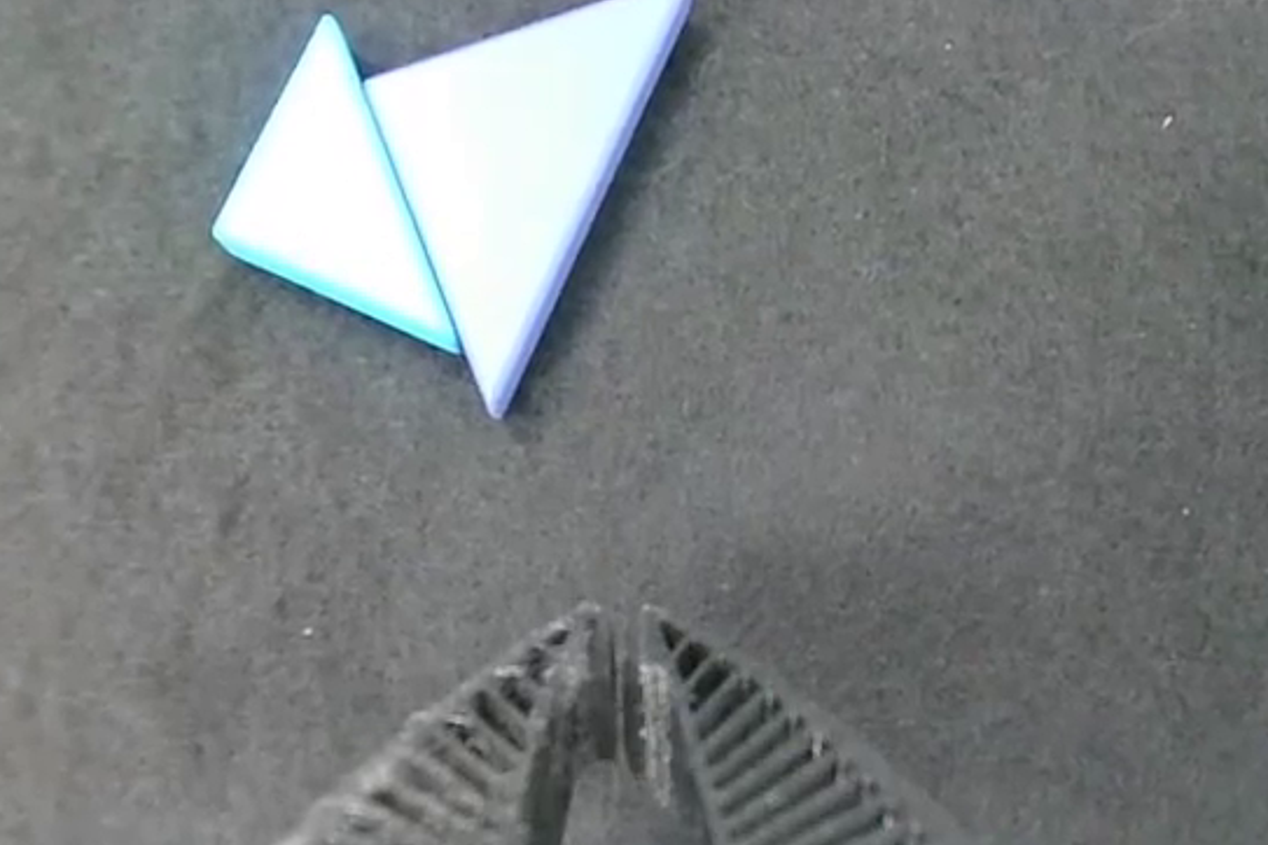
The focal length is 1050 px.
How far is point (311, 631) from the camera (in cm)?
14.5
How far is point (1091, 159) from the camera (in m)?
0.163
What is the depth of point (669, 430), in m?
0.153
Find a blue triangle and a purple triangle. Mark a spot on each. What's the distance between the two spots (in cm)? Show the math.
Blue triangle: pixel (325, 190), depth ~ 14.2 cm
Purple triangle: pixel (533, 152), depth ~ 14.5 cm
Offset across the image ~ 2.8 cm
Depth offset = 14.5 - 14.2 = 0.3 cm
Total distance = sqrt(offset across the image**2 + depth offset**2) = sqrt(2.8**2 + 0.3**2) = 2.8 cm
